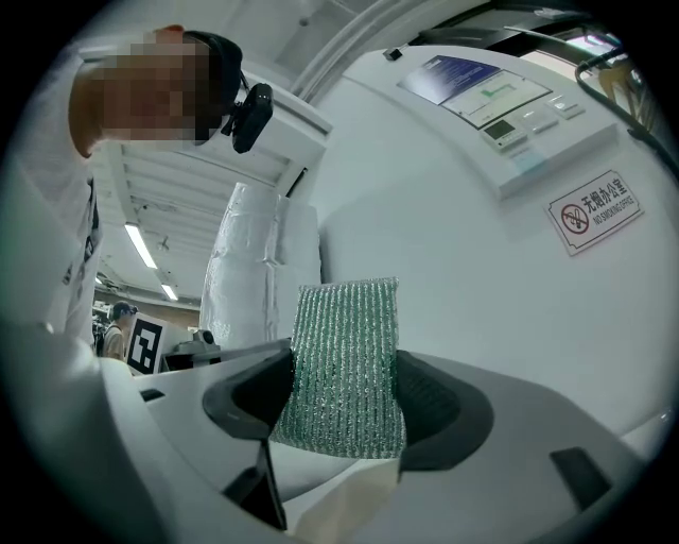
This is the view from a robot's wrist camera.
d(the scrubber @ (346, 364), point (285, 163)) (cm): 171
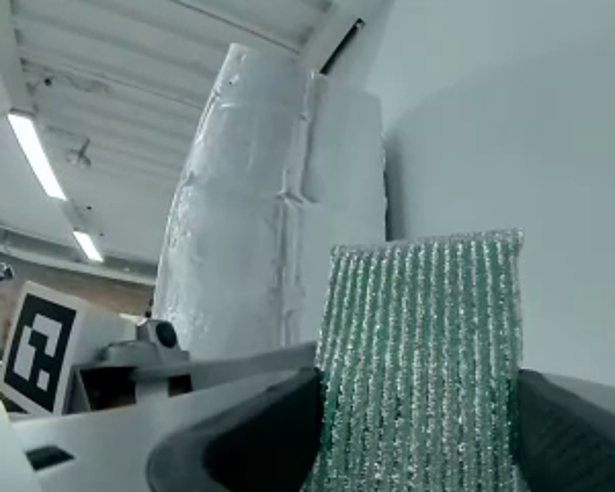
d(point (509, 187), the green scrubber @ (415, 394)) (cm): 43
